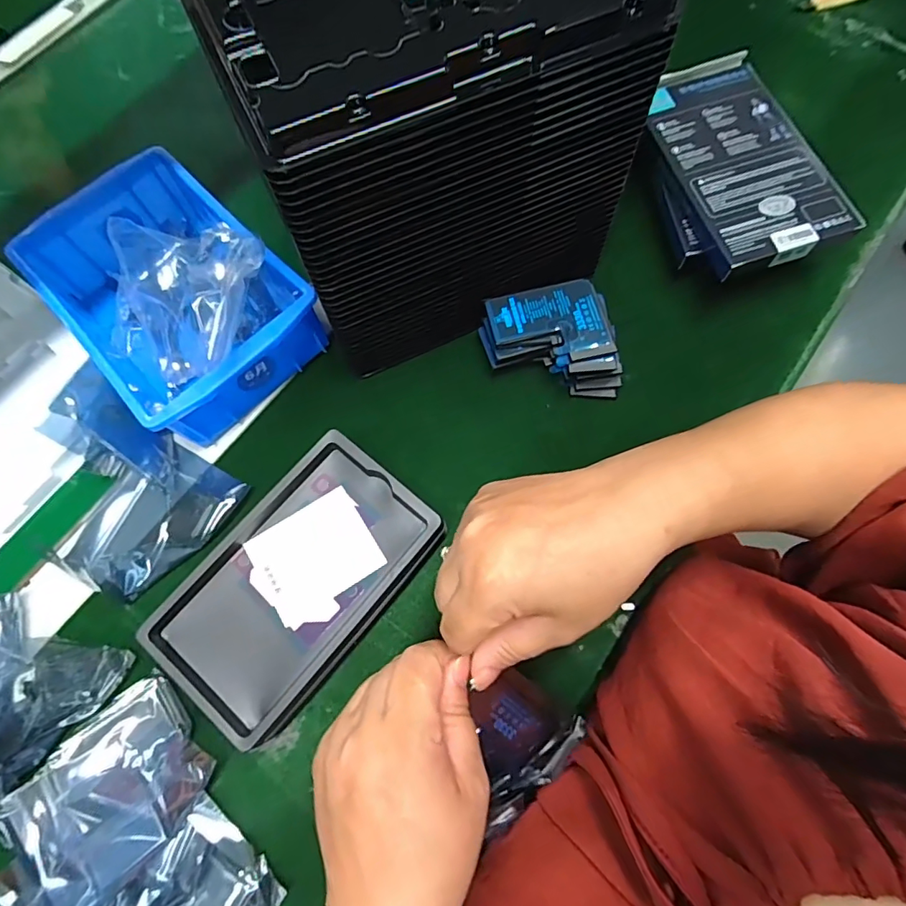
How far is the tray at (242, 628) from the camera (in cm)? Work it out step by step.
Edge pixels: (396, 479), (189, 699)
Physical size ≈ 18.4 cm
Apparent size = √((396 - 189)² + (699 - 479)²) = 302 px
Focal length ≈ 510 px
Depth = focal length · physical size / apparent size = 510 · 18.4 / 302 = 31.1 cm
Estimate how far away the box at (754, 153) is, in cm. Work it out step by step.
Edge pixels: (713, 59), (781, 264)
Physical size ≈ 15.4 cm
Apparent size = √((781 - 713)² + (264 - 59)²) = 216 px
Depth = focal length · physical size / apparent size = 510 · 15.4 / 216 = 36.4 cm
